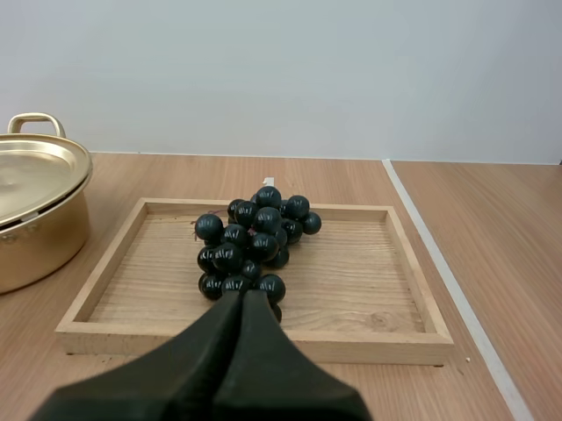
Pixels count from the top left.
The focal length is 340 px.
[INFO] the tray seen at column 123, row 272 depth (from camera) (millimeters): 287
[INFO] depth to pixel column 399, row 354 (millimeters): 229
[INFO] distance camera to the grapes seen at column 253, row 242 (millimeters): 252
[INFO] Distance (the grapes seen at column 253, row 242, pixel column 431, row 205) (millimeters): 247
[INFO] depth at pixel column 2, row 250 (millimeters): 246
